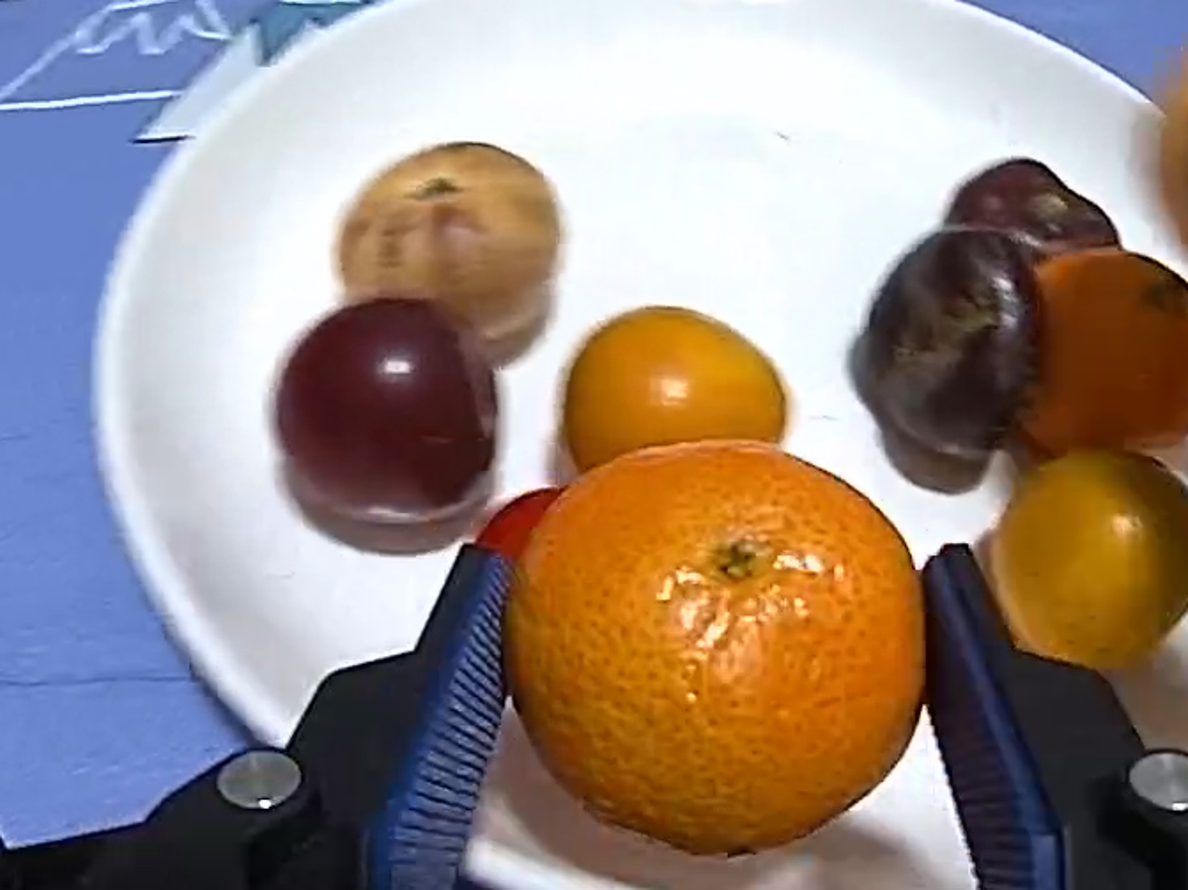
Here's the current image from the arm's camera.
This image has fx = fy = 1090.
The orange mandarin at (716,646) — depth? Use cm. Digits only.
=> 9.5
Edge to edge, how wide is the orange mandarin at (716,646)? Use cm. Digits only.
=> 4.2
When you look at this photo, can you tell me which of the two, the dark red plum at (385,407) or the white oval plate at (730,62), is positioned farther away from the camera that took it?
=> white oval plate
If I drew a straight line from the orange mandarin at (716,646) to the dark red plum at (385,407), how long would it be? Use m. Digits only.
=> 0.085
